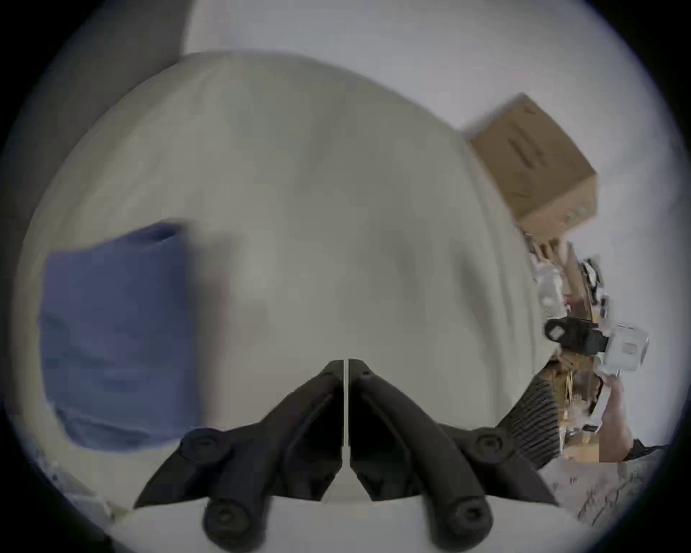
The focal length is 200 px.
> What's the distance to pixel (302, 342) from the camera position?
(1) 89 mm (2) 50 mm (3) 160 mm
(3)
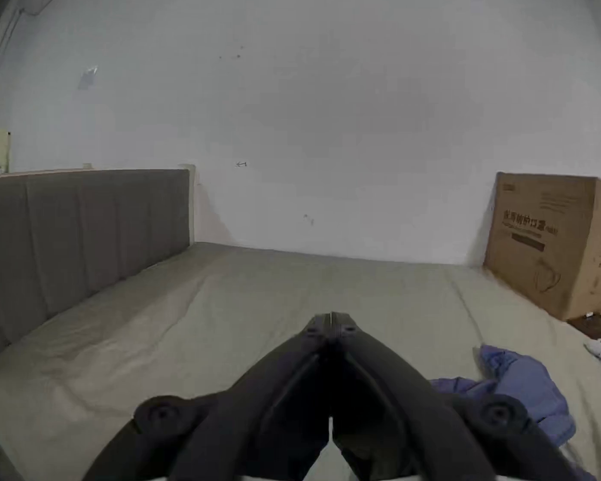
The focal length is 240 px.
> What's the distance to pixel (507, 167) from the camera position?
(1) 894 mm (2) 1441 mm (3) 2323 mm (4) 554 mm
(1)
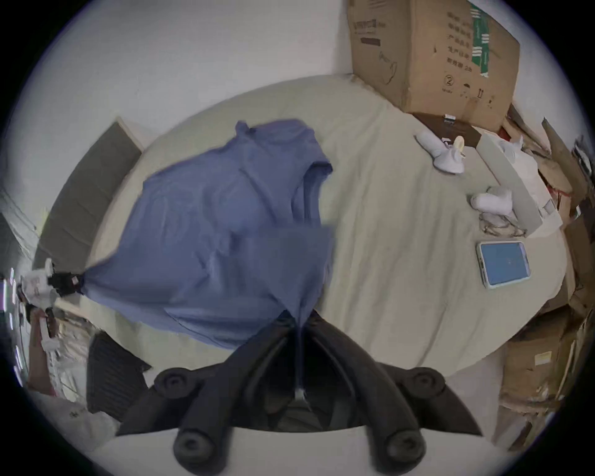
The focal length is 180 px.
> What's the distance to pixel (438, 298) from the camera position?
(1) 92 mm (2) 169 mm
(2)
